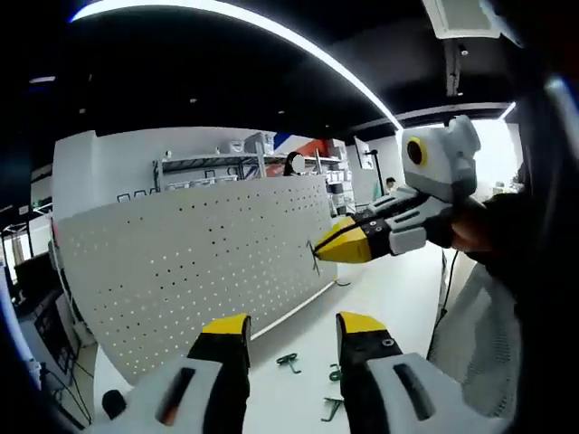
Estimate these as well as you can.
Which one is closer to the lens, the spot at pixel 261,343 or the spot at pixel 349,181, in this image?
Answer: Looks like the spot at pixel 261,343.
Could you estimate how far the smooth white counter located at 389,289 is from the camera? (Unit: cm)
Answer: About 49.8 cm.
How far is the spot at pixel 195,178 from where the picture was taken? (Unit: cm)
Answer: 263.3 cm.
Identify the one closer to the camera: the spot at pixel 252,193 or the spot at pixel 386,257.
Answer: The spot at pixel 252,193 is closest.
